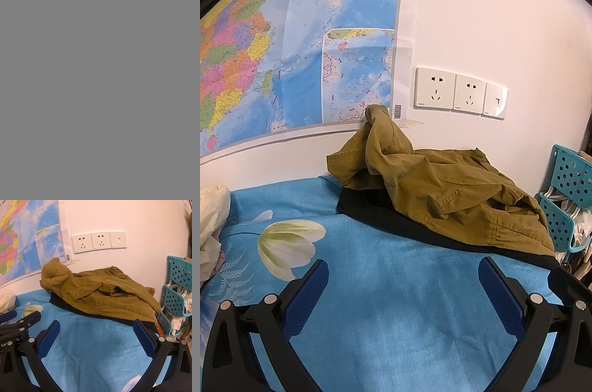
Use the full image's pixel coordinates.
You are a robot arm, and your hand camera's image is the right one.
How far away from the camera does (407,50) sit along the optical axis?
312 mm

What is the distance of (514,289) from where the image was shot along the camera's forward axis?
6.6cm

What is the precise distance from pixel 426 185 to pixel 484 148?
0.293 m

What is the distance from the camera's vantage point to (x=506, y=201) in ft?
0.844

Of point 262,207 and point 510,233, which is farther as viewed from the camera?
point 262,207

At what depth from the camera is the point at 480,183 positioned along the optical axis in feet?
0.876

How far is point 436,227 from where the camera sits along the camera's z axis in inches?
11.23

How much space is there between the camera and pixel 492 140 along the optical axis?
45.8 centimetres

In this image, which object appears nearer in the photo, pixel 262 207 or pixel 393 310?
pixel 393 310

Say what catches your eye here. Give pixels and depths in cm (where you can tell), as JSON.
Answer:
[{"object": "olive-brown jacket", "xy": [441, 193], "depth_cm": 27.7}, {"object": "black garment", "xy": [384, 217], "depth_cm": 32.6}, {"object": "blue bed sheet", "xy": [390, 301], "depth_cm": 22.4}, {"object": "map", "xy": [266, 75]}]

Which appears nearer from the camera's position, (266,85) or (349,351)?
(349,351)

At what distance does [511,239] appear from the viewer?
0.249 meters

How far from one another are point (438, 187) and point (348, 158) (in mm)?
155

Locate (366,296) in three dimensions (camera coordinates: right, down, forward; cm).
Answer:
(-4.1, 13.8, 22.8)

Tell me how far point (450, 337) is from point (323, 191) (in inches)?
14.78

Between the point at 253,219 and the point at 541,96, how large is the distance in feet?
3.005

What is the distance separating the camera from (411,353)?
0.160 metres

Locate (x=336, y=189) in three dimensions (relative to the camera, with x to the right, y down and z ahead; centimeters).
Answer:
(-13.3, -1.5, 40.3)
